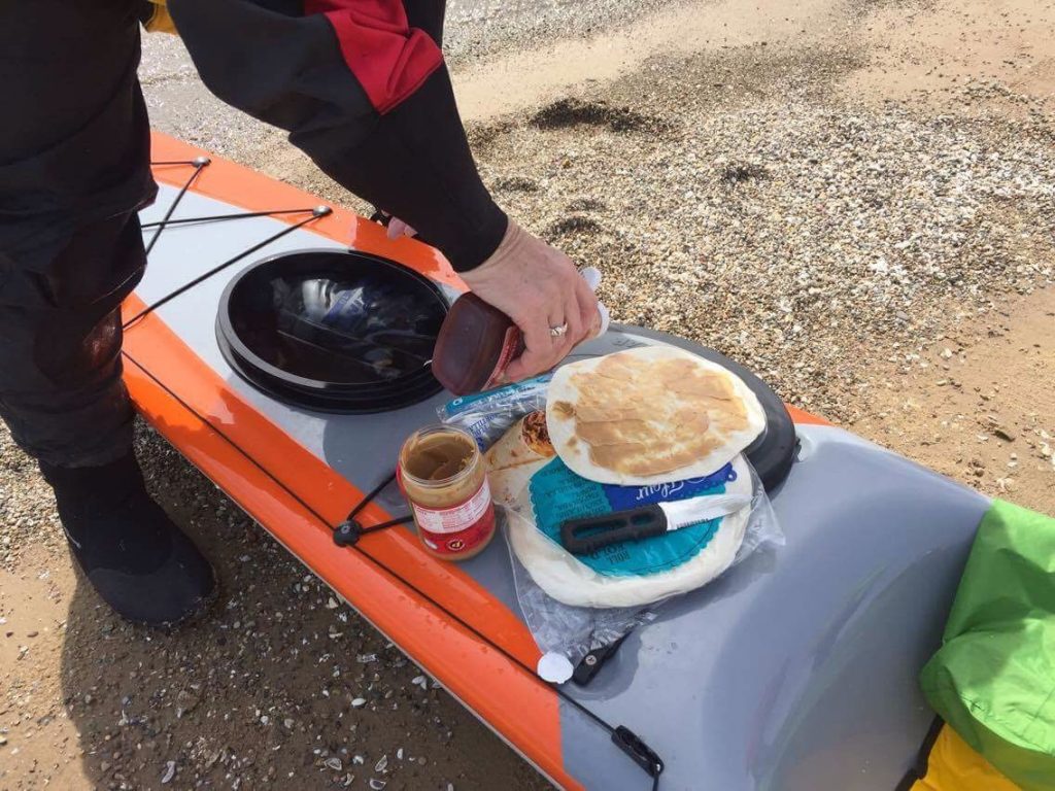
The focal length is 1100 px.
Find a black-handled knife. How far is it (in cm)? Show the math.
Location: (645, 522)
Edges: (560, 541), (750, 499)
Span in pixels = sqrt((750 - 560)**2 + (541 - 499)**2) = 195 px
Real span ~ 17.2 cm
Distance from the camera = focal length * real span / span in pixels = 1100 * 17.2 / 195 = 97.0 cm
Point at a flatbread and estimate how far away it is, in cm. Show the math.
Location: (619, 588)
Edges: (518, 557), (736, 553)
Span in pixels = sqrt((736 - 518)**2 + (557 - 553)**2) = 218 px
Real span ~ 18.9 cm
Distance from the camera = focal length * real span / span in pixels = 1100 * 18.9 / 218 = 95.4 cm
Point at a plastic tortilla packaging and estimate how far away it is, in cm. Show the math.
Location: (615, 570)
Edges: (508, 538), (782, 542)
Span in pixels = sqrt((782 - 508)**2 + (542 - 538)**2) = 274 px
Real span ~ 24.2 cm
Distance from the camera = focal length * real span / span in pixels = 1100 * 24.2 / 274 = 97.2 cm
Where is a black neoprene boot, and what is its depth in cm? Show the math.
Location: (131, 544)
Edges: (44, 465), (190, 616)
Span in pixels = sqrt((190 - 44)**2 + (616 - 465)**2) = 210 px
Real span ~ 23.5 cm
Distance from the camera = focal length * real span / span in pixels = 1100 * 23.5 / 210 = 123.1 cm
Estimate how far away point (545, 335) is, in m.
0.952
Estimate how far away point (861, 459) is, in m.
1.054
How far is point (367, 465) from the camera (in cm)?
111.3
